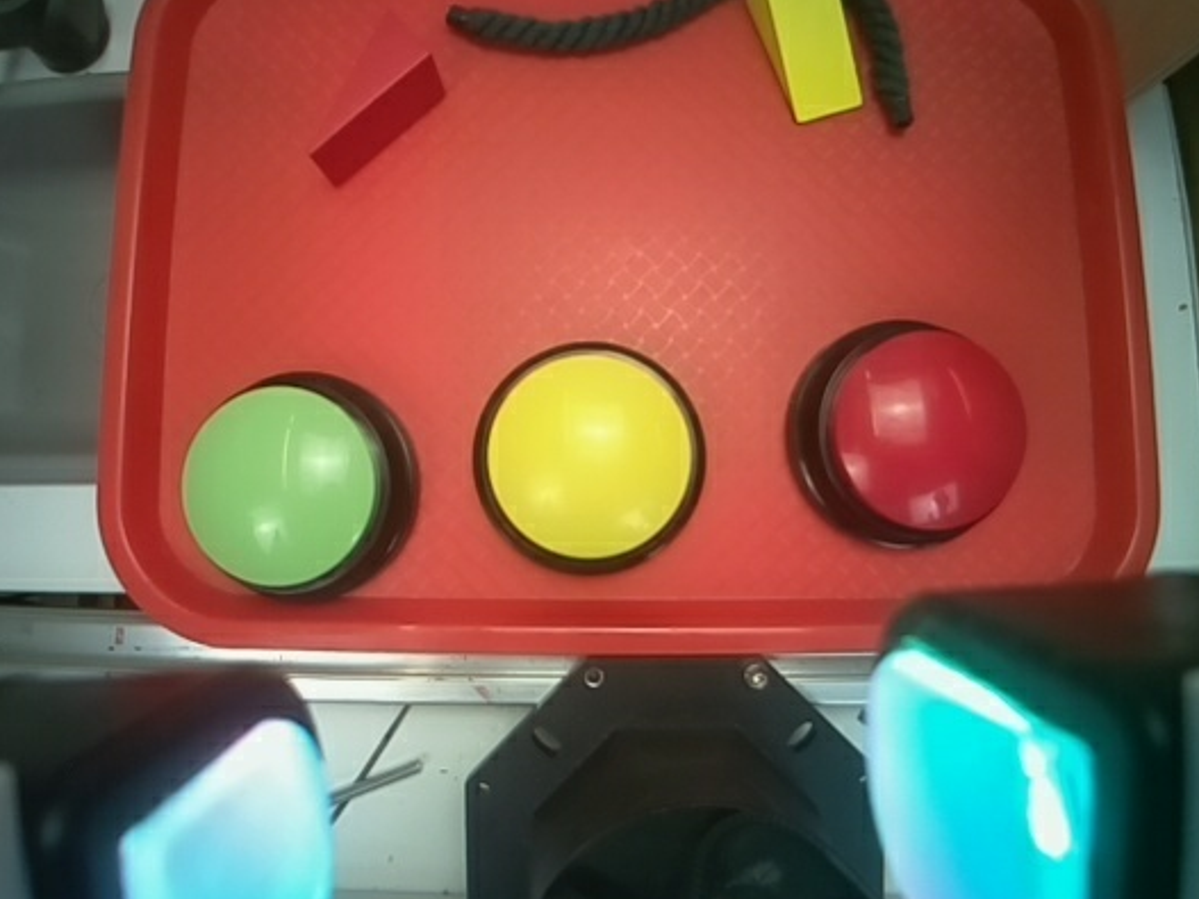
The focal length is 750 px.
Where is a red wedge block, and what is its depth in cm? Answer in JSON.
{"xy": [381, 99], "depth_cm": 27.8}
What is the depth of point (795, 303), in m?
0.30
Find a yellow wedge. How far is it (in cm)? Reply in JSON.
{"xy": [806, 35], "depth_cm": 29.3}
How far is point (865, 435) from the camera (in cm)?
27.1
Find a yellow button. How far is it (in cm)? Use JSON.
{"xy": [590, 456], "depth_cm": 26.2}
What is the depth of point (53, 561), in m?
0.30
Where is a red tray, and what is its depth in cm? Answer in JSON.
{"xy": [599, 231], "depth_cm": 30.2}
